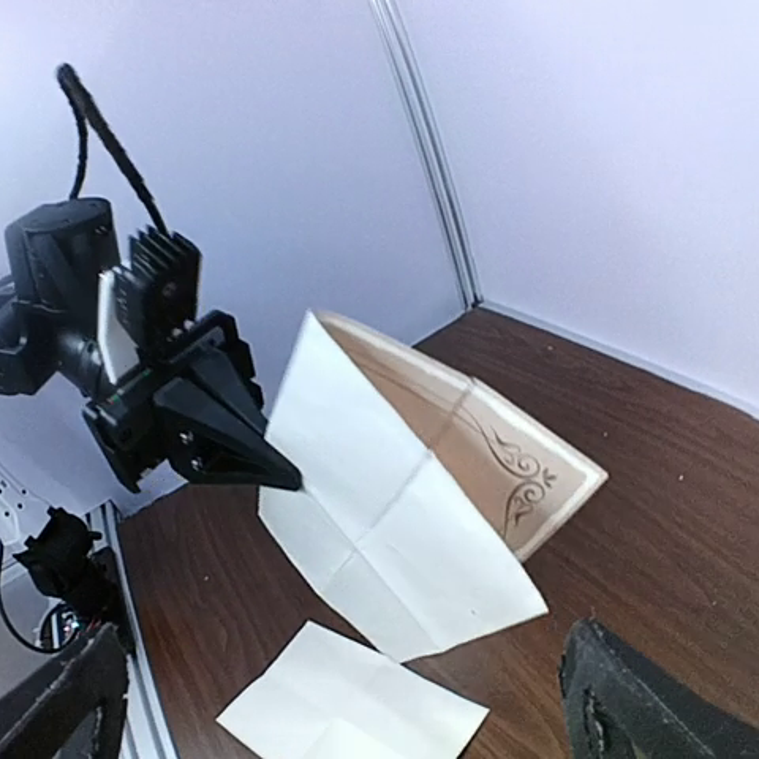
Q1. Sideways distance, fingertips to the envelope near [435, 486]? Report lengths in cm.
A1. Looks like 3.1 centimetres right.

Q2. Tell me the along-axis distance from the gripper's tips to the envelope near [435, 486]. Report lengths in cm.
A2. Looks like 8.1 centimetres.

